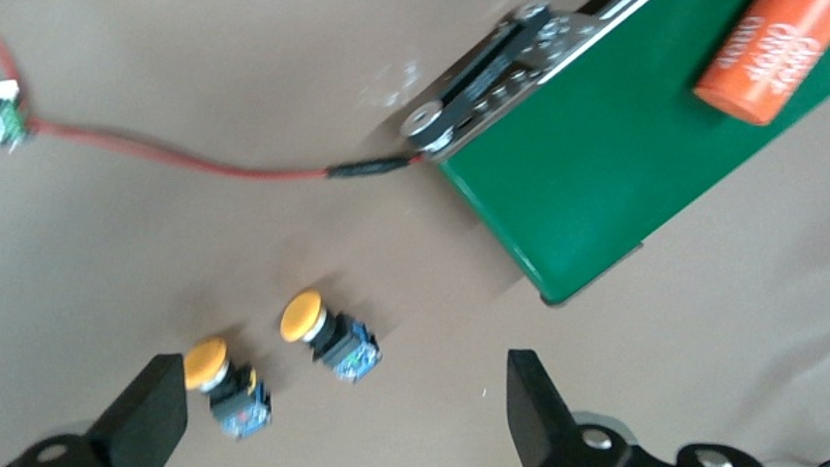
> If a robot mixed up left and right and fetched what it thought was the right one of the orange cylinder at (771,49) and the yellow-cap button at (203,363) in this image, which would it bring, the orange cylinder at (771,49) or the yellow-cap button at (203,363)?
the yellow-cap button
> An instruction says 'move ___ from the yellow-cap button at (203,363) to reach the orange cylinder at (771,49)' in the camera's view. Which word would make it wrong, right or left?
left
